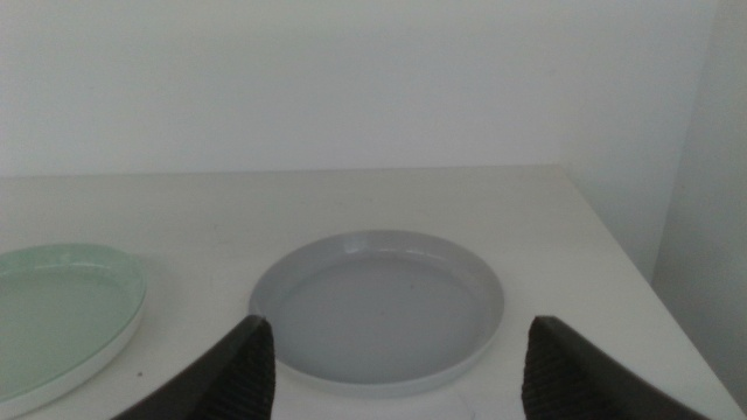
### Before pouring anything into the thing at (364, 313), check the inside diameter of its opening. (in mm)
173 mm

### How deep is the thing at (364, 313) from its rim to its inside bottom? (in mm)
17 mm

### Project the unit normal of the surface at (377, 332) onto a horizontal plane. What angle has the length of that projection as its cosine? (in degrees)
90°

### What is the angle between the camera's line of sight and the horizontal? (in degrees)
26°

